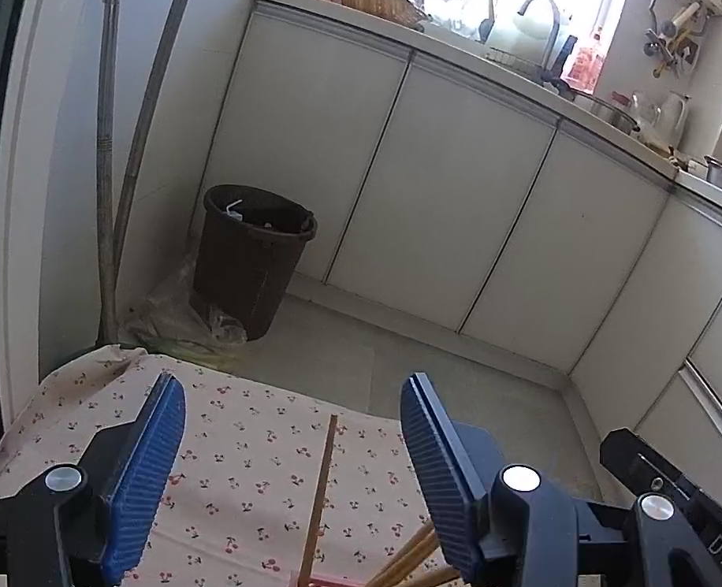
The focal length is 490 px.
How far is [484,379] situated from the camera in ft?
4.507

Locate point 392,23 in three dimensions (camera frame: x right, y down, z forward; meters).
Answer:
(0.089, -0.620, 1.002)

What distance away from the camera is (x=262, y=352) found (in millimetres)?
1104

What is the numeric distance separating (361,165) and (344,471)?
82.2 cm

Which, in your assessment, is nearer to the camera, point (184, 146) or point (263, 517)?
point (263, 517)

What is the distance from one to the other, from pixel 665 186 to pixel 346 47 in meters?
0.933

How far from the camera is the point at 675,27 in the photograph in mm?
1307

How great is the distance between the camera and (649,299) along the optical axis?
113.2cm

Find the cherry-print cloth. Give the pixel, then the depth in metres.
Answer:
(232, 461), 0.480 metres

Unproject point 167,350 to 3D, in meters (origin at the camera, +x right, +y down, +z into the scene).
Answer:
(-0.392, 0.120, 0.934)

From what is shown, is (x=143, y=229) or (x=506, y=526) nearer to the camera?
(x=506, y=526)

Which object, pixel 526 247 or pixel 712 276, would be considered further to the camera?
pixel 526 247

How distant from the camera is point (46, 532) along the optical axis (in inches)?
2.34

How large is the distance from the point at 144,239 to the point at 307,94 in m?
0.517

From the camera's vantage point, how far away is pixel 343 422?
0.596 m

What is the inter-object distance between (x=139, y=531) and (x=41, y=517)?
0.020 meters

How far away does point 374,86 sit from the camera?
1.081 m

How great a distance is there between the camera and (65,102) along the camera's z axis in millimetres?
461
